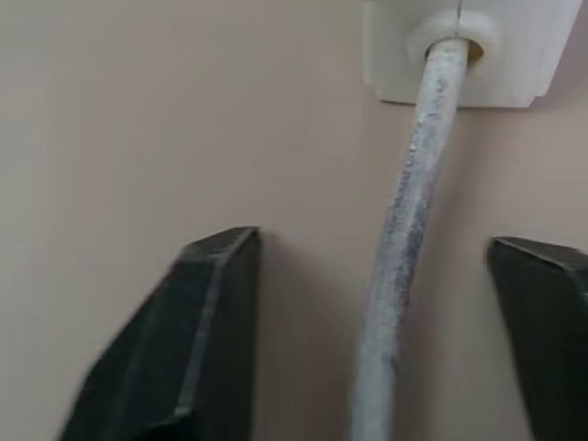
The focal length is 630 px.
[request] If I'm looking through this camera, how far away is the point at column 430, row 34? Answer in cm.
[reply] 10.3
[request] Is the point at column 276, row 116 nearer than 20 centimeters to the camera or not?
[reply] yes
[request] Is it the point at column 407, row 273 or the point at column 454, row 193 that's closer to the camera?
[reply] point at column 407, row 273
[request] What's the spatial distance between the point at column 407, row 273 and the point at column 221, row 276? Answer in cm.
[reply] 2.9
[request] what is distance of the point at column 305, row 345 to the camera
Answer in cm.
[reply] 10.0
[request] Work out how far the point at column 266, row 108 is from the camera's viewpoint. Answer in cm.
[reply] 12.4
